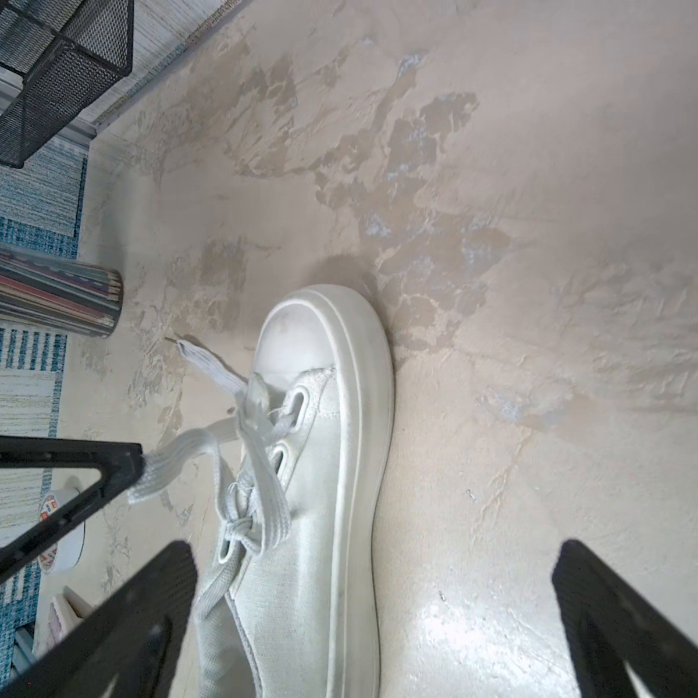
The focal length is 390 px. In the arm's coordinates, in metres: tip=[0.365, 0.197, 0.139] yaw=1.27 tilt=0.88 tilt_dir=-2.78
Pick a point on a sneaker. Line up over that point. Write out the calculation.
Sneaker: pixel (285, 609)
Where the gripper would land: (520, 494)
Gap right in the image ≈ -0.097 m
Gap up in the image ≈ -0.049 m
Image right, in the arm's axes = (cos(yaw), sin(yaw)) = (cos(1.27), sin(1.27)) = (0.296, 0.955)
Image up, in the arm's axes = (-sin(yaw), cos(yaw)) = (-0.955, 0.296)
Move = gap right × image right + gap up × image up = -0.097 × (0.296, 0.955) + (-0.049) × (-0.955, 0.296) = (0.018, -0.107) m
Goal = tip + move = (0.365, 0.197) + (0.018, -0.107) = (0.383, 0.090) m
Length of the move = √(0.018² + (-0.107)²) = 0.109 m
Already lined up (within 0.02 m)? 0.109 ≥ 0.02, so no
